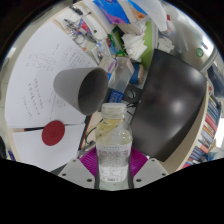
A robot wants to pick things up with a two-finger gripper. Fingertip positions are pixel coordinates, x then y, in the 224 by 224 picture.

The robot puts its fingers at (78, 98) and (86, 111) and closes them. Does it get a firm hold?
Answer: No

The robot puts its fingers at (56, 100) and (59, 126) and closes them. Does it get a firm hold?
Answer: No

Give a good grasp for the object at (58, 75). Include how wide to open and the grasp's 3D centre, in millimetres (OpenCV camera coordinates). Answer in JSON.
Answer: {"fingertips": [[66, 109], [88, 61]], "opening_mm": 90, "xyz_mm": [-59, -45, 131]}

